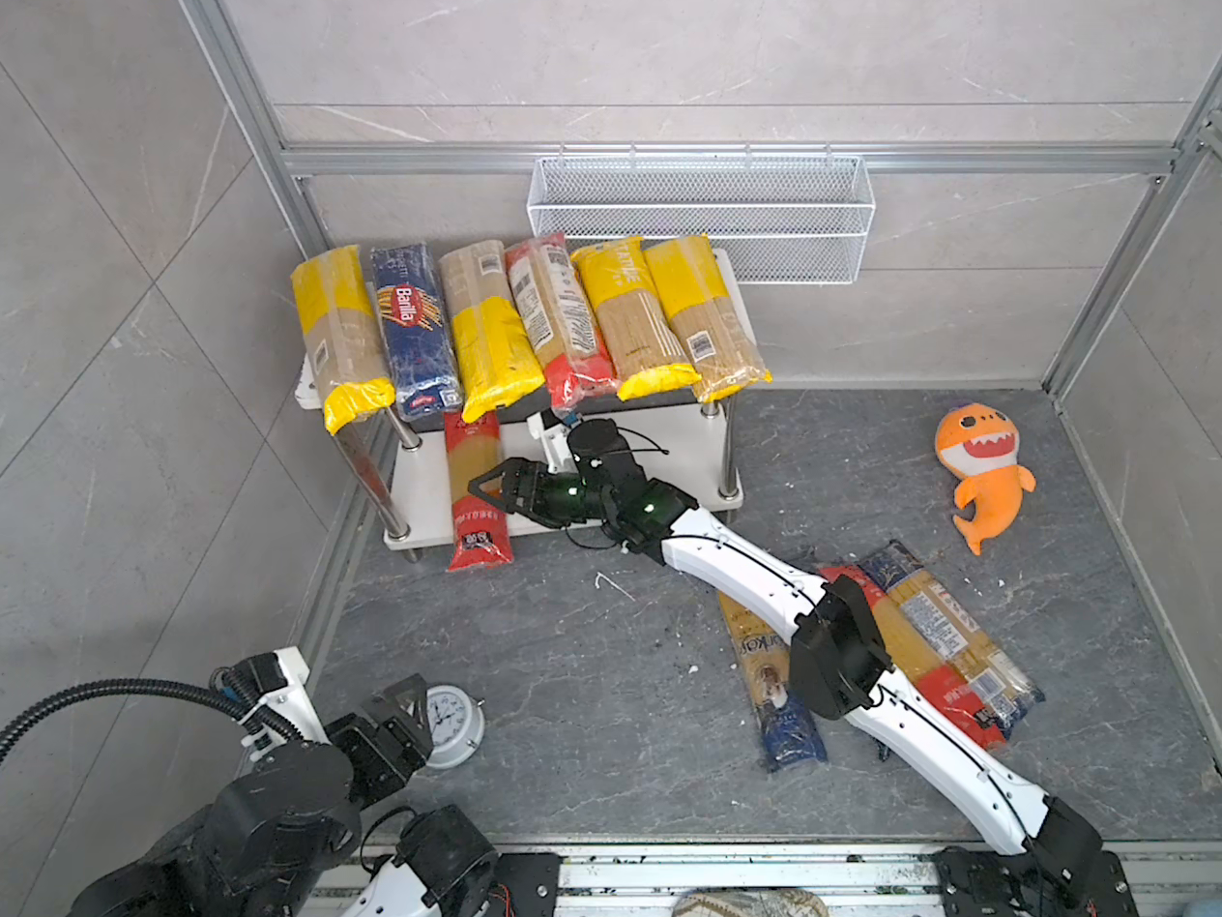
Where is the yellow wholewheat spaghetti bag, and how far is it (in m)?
(636, 326), 0.762 m
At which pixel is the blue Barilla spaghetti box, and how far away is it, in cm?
(423, 367), 70.9 cm
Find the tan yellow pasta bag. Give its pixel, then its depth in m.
(497, 360), 0.729 m
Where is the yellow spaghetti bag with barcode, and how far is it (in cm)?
(718, 348), 73.9 cm
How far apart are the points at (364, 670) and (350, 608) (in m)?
0.100
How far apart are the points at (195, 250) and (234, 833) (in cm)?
65.6
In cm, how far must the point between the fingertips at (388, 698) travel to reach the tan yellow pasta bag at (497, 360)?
33.8
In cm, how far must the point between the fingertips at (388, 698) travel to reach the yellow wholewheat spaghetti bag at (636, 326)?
43.5
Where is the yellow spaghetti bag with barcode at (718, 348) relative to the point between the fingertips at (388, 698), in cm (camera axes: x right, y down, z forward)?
30.1, -32.9, 10.8
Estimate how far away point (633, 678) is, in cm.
90.6
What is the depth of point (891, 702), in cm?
69.8
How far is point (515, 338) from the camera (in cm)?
76.2
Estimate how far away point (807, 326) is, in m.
1.179
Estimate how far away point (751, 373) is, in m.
0.721
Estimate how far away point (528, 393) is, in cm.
72.8
